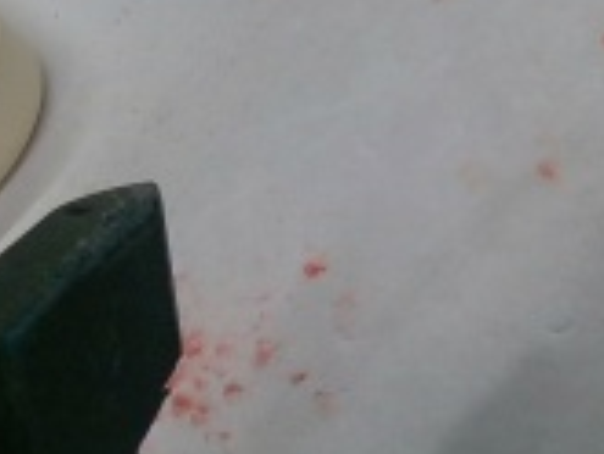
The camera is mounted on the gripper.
For this image, determine the depth of the spot at pixel (397, 441). In millimetres, please.
Answer: 123
For this image, determine the depth of the spot at pixel (115, 45). In millimetres, please.
Answer: 215
For this image, determine the depth of the spot at pixel (587, 56). In millimetres, please.
Answer: 143
